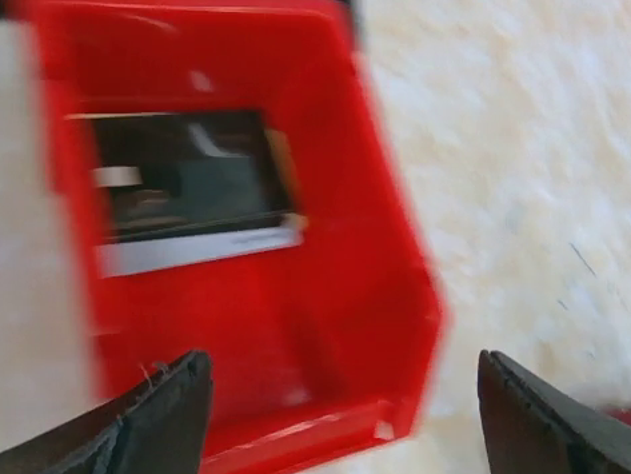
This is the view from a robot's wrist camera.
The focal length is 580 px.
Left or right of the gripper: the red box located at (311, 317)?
Left.
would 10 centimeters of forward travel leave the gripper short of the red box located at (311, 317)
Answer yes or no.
No.
